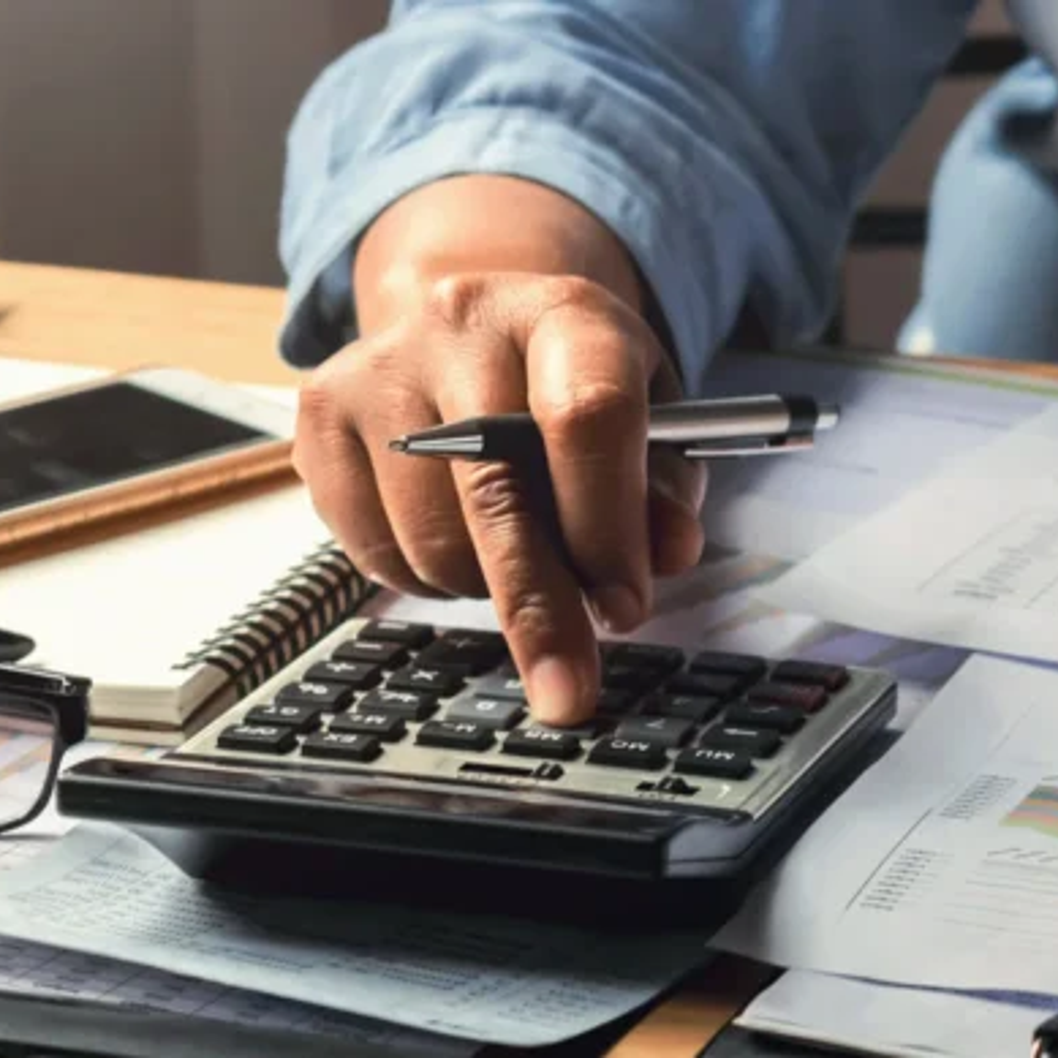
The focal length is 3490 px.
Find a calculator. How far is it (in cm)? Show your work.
Pixel: (493, 776)
Endpoints: (61, 792), (877, 743)
Apparent size = sqrt((877 - 61)**2 + (792 - 743)**2) = 817 px
True size ~ 19.2 cm
Depth = focal length * true size / apparent size = 3490 * 19.2 / 817 = 82.0 cm
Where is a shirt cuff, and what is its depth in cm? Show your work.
Pixel: (501, 156)
Endpoints: (289, 227), (730, 227)
Apparent size = 730 - 289 = 441 px
True size ~ 14.0 cm
Depth = focal length * true size / apparent size = 3490 * 14.0 / 441 = 110.8 cm
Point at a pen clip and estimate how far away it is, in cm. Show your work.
Pixel: (746, 447)
Endpoints: (684, 452), (811, 441)
Apparent size = sqrt((811 - 684)**2 + (452 - 441)**2) = 127 px
True size ~ 3.5 cm
Depth = focal length * true size / apparent size = 3490 * 3.5 / 127 = 96.2 cm
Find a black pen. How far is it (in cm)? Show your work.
Pixel: (664, 425)
Endpoints: (393, 447), (839, 420)
Apparent size = sqrt((839 - 393)**2 + (447 - 420)**2) = 447 px
True size ~ 12.1 cm
Depth = focal length * true size / apparent size = 3490 * 12.1 / 447 = 94.5 cm
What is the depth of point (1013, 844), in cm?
82.8
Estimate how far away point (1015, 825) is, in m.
0.84
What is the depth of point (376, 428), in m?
0.95
